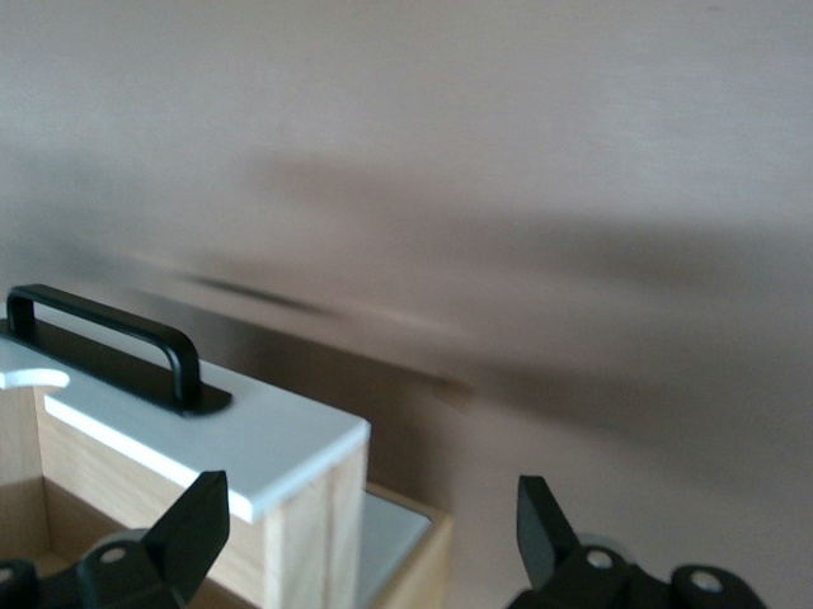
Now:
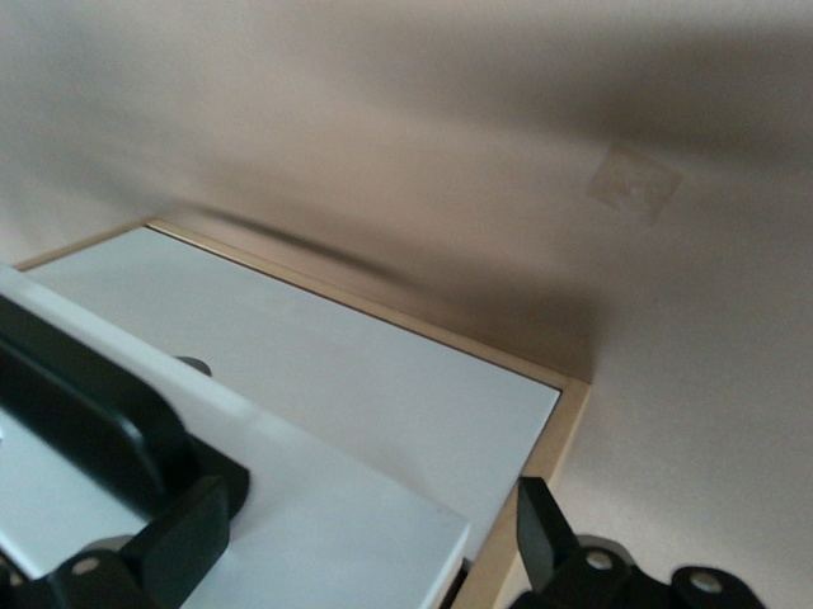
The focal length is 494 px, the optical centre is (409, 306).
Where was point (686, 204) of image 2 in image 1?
[480, 404]
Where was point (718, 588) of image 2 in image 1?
on the gripper
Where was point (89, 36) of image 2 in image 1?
[143, 285]
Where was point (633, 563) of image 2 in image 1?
on the gripper
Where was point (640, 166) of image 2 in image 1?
[455, 383]
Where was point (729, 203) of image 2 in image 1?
[499, 403]
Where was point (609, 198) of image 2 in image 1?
[443, 399]
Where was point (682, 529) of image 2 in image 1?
out of view
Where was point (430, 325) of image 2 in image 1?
hidden
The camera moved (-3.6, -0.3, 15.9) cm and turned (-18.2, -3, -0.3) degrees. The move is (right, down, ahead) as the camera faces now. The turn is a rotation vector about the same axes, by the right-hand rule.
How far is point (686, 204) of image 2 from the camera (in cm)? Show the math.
Match in image 1: (480, 404)
Lens distortion: small
Corrected for the turn = (480, 404) rotated by (18.2, 3, 0.3) degrees = (506, 246)
Parallax in x = 506 - 686 = -180 px
Pixels from centre = 506 - 409 = 97 px
Depth = (focal length * move right - pixels from centre * move ahead) / parallax = (494 * (-3.6) - 97 * 15.9) / (-180) = (-1778.4 - 1542.3) / (-180) = -3320.7 / (-180) = 18.4 cm
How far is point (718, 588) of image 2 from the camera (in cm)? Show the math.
Match in image 1: it moves with the camera, so can't triangulate
Depth: about 9.2 cm
